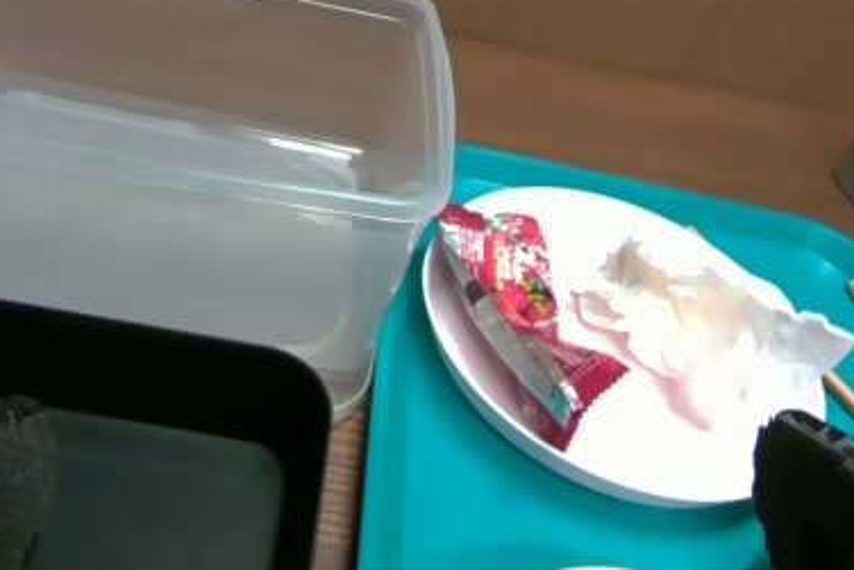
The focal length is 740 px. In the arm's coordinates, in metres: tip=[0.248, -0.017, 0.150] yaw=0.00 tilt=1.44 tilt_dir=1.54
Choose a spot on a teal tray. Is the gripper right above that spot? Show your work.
Teal tray: at (475, 518)
Going straight down, the gripper lands: below the image
Offset right in the image ≈ 0.063 m
Offset up in the image ≈ 0.089 m
Image right, in the arm's axes = (cos(yaw), sin(yaw)) = (cos(0.00), sin(0.00)) = (1.000, 0.000)
Image up, in the arm's axes = (-sin(yaw), cos(yaw)) = (0.000, 1.000)
Move = offset right × image right + offset up × image up = 0.063 × (1.000, 0.000) + 0.089 × (0.000, 1.000) = (0.063, 0.089) m
Goal = tip + move = (0.248, -0.017) + (0.063, 0.089) = (0.311, 0.072) m
Distance to move = √(0.063² + 0.089²) = 0.109 m
Lined up (within 0.02 m)? 0.109 ≥ 0.02, so no
